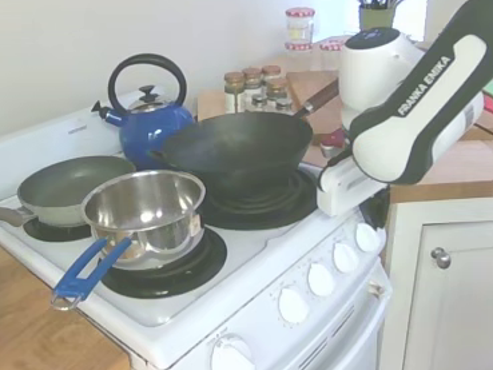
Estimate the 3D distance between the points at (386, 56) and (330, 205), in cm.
22.8
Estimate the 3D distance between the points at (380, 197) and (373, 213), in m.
0.029
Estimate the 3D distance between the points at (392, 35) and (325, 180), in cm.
21.6
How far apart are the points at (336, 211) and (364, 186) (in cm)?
5.7
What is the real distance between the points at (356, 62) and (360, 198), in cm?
22.1
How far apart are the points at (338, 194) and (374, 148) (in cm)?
17.2
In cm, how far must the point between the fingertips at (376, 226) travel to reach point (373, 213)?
5.4
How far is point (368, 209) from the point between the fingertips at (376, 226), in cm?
5.6
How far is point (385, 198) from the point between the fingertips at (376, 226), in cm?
6.6
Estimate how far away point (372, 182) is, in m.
0.767
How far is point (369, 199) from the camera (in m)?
0.797
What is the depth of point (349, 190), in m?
0.748
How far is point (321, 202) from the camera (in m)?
0.765
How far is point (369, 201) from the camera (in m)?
0.800
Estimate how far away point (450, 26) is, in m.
0.478
